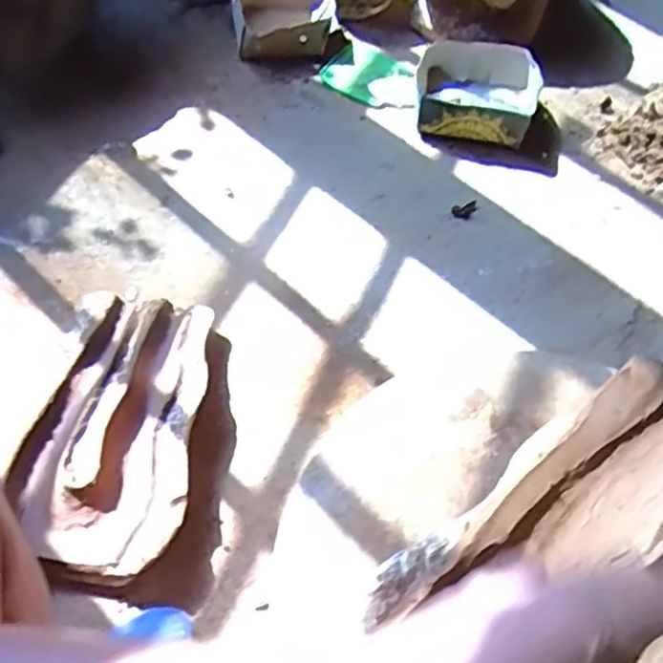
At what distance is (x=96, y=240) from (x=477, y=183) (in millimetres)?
602

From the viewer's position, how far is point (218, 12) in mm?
1336

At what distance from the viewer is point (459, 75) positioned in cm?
122.4

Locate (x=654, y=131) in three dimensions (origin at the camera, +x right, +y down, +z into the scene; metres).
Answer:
(0.532, -0.329, 1.145)

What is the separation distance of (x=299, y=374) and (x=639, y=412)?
1.590 ft

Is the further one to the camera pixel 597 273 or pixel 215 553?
pixel 597 273

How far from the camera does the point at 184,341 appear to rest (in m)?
0.881

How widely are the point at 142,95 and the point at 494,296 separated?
688 mm

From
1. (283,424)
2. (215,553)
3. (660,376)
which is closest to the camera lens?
(660,376)

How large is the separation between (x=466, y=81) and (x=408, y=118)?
0.462 ft

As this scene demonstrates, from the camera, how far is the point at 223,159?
3.730 ft

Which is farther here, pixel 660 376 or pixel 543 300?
pixel 543 300

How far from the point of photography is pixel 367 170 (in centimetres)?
111.5

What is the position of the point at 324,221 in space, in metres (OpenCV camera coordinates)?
(-0.011, -0.169, 1.065)

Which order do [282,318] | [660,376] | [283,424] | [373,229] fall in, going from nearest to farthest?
[660,376] < [283,424] < [282,318] < [373,229]

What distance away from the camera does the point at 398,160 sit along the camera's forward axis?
1.125 metres

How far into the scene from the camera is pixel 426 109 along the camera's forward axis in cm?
113.4

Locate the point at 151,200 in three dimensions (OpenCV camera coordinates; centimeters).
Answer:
(-28.4, -20.7, 109.8)

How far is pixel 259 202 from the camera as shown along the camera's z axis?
109.8 centimetres

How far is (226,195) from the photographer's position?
3.619 feet

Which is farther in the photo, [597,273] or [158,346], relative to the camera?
[597,273]

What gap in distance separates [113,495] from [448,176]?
69.6 centimetres

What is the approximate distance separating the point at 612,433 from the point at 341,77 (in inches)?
36.15
